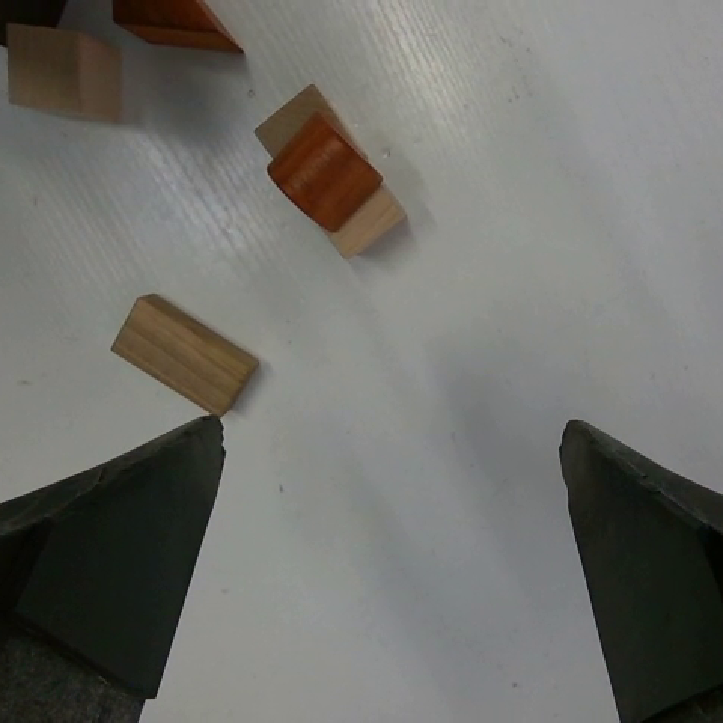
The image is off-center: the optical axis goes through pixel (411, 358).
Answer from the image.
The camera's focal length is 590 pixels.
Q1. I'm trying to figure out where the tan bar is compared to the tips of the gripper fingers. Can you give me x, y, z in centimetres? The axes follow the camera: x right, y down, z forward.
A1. (-9.7, -2.0, 11.8)

